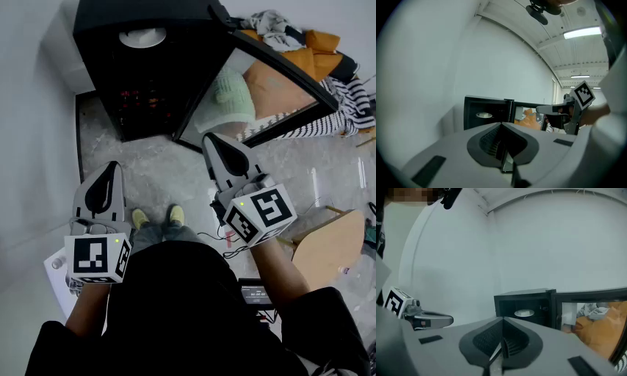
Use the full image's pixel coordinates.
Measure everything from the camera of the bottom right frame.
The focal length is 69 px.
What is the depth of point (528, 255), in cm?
84.4
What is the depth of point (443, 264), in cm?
48.4
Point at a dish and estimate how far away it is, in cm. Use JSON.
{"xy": [524, 313], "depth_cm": 48.1}
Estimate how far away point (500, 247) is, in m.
1.015
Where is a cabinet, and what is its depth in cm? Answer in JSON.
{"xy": [517, 298], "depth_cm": 41.2}
